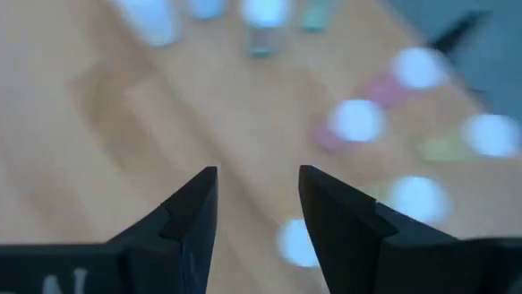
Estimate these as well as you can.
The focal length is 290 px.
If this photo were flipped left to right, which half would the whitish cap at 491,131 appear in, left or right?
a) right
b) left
b
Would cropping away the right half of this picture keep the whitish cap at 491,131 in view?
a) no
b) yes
a
